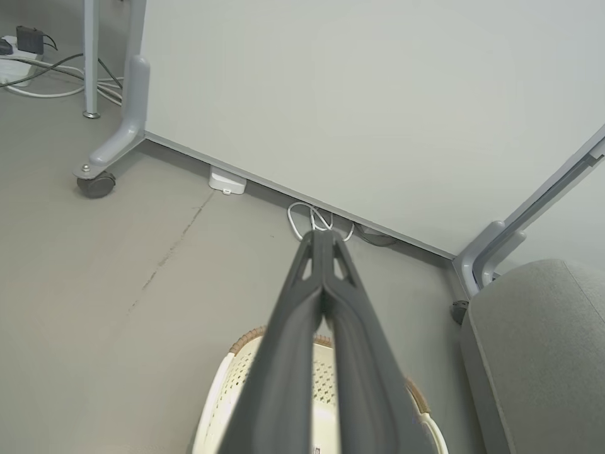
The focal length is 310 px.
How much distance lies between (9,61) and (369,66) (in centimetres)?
95.6

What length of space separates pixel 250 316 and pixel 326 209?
0.354m

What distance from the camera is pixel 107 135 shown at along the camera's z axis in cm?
80.5

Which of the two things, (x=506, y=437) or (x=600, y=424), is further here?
(x=506, y=437)

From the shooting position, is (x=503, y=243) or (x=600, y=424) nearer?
(x=600, y=424)

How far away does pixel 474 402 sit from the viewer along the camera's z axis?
58.1cm

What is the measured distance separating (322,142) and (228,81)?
0.236m

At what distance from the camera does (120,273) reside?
563mm

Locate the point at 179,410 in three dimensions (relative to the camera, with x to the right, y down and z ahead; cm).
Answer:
(-17.2, 26.0, 45.1)

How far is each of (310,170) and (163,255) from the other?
1.225 ft

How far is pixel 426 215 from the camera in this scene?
2.633 ft

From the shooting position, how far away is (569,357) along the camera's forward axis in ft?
1.384

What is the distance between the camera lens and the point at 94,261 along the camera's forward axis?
56.2cm

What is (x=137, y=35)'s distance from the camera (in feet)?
2.017

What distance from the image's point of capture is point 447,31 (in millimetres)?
531

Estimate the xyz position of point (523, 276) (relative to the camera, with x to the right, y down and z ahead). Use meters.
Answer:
(0.438, 0.099, 0.569)

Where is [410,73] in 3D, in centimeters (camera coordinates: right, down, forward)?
(21.6, -30.8, 58.5)

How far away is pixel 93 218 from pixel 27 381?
30.4 cm

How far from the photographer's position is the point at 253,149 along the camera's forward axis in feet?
2.434

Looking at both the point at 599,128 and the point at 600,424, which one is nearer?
the point at 600,424

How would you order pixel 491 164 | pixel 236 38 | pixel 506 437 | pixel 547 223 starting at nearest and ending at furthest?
pixel 506 437
pixel 236 38
pixel 491 164
pixel 547 223

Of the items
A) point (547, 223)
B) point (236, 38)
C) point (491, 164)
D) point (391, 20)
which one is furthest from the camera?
point (547, 223)

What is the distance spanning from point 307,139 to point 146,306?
18.24 inches
